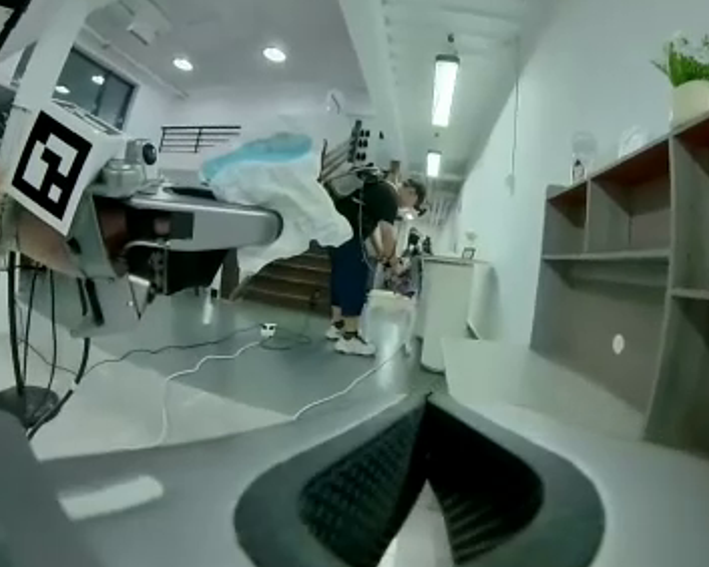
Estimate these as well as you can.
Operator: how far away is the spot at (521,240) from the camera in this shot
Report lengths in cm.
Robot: Close to 157 cm.
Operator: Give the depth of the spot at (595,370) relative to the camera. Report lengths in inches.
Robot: Looks like 28 in.
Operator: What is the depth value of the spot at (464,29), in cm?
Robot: Close to 186 cm.
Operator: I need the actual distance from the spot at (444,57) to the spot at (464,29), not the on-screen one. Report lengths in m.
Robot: That's roughly 0.38 m.
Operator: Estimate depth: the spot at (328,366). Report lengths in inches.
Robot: About 76 in.
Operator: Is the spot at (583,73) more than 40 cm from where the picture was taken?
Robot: Yes.
